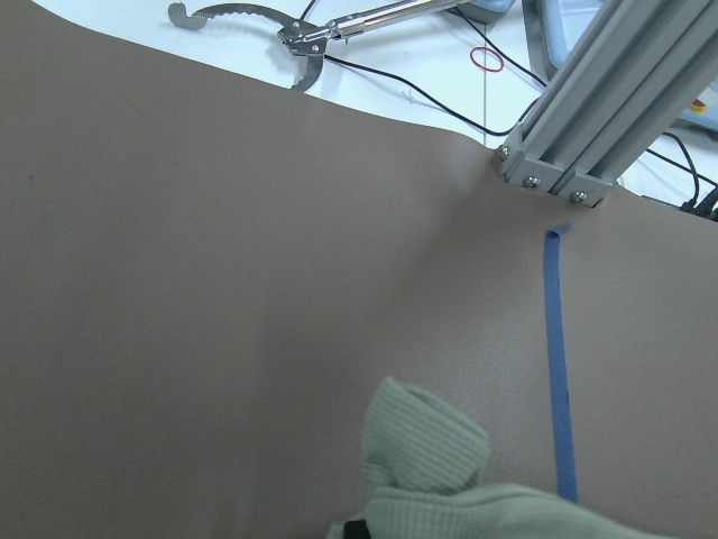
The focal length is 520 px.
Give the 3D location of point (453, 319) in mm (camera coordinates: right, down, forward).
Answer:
(49, 24, 269)

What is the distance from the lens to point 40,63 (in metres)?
0.288

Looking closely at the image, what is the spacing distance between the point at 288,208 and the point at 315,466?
13.3 cm

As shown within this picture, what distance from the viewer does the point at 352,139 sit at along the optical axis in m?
0.320

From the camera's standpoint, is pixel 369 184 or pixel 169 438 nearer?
pixel 169 438

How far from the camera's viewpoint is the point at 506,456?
23.8 centimetres

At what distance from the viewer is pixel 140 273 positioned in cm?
23.9

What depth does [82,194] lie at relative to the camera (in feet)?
0.827

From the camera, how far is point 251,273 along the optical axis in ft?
0.831

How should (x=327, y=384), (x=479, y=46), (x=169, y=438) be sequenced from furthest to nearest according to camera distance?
(x=479, y=46) → (x=327, y=384) → (x=169, y=438)

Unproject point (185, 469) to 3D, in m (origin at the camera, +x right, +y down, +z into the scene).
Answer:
(-0.067, 0.076, 0.201)

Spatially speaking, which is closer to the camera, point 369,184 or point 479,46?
point 369,184

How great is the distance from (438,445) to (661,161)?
529mm

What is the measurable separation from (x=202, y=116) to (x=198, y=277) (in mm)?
107

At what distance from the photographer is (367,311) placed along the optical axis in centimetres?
25.8

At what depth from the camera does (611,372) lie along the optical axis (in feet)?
0.911

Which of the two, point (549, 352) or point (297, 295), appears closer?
point (297, 295)

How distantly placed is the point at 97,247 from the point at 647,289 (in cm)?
30.7

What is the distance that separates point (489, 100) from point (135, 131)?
1.286 feet

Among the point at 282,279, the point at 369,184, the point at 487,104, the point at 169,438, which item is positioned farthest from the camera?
the point at 487,104

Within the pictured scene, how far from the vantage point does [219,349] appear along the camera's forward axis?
0.229 m

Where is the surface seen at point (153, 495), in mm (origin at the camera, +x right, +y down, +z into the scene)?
(-77, 83, 193)

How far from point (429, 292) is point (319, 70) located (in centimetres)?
30.1
